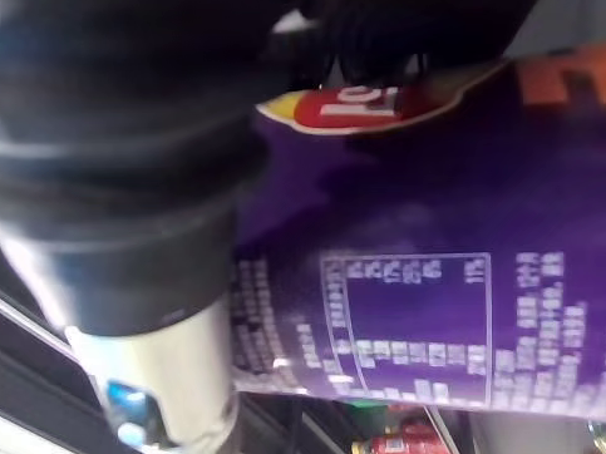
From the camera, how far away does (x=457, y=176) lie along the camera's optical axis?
0.237 ft

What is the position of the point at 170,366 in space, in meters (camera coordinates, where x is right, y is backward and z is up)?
(-0.025, -0.071, -0.026)

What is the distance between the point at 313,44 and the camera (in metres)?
0.08

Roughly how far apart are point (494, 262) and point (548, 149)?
0.02m

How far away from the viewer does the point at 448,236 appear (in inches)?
2.80

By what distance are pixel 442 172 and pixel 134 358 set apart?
6.7 cm

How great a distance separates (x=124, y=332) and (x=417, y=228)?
56 millimetres

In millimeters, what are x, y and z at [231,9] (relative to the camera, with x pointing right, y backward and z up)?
(-9, -49, 27)

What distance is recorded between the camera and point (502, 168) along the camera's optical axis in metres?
0.07

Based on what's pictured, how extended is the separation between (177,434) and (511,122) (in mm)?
91

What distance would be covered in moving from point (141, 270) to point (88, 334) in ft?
0.06

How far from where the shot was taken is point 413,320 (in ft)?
0.24

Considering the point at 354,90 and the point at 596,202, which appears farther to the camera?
the point at 354,90

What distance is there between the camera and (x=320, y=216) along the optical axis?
0.08 meters

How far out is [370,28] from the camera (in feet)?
0.25

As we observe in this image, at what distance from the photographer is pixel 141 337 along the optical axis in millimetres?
66

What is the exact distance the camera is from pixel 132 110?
0.146ft

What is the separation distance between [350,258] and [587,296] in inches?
1.65

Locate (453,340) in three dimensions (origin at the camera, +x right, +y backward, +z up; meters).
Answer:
(0.029, -0.073, -0.022)
